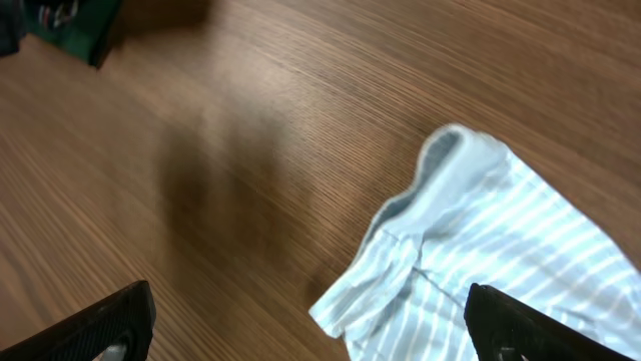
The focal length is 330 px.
Operator: gripper axis vs the garment near (482, 227): inside 5 centimeters?
[1] Yes
[2] No
Robot: 2
Operator: Estimate the distance from the camera to the garment near (482, 227).
[1] 4 centimeters
[2] 23 centimeters
[3] 13 centimeters
[4] 7 centimeters
Robot: 2
